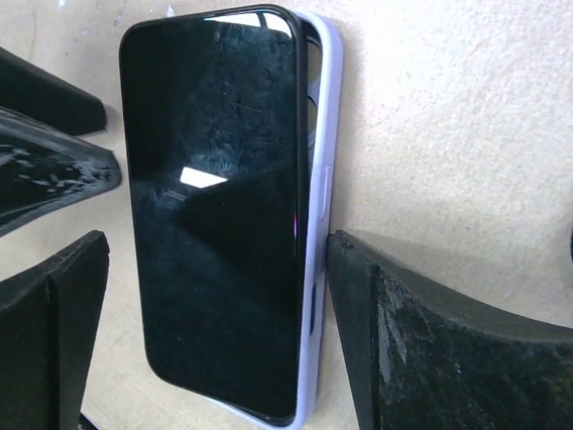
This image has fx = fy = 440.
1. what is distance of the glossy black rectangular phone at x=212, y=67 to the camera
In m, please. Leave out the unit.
0.141
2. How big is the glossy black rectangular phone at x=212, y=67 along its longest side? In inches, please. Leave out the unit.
5.6
